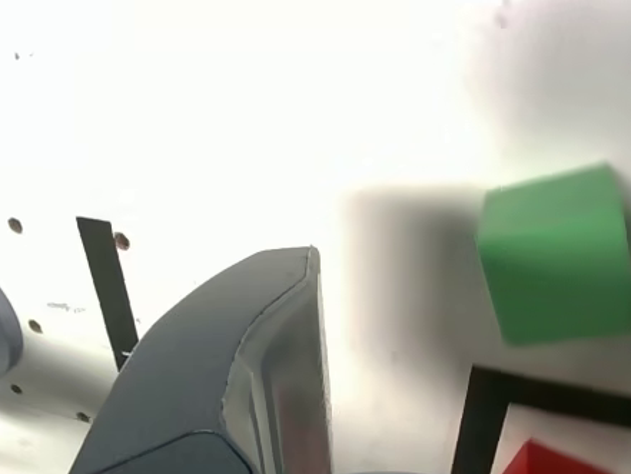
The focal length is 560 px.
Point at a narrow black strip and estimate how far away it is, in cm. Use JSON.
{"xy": [99, 247], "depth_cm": 27.1}
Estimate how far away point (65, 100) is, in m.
0.233
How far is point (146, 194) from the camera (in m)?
0.245
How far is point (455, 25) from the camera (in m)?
0.171
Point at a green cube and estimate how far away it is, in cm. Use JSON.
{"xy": [551, 238], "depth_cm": 15.6}
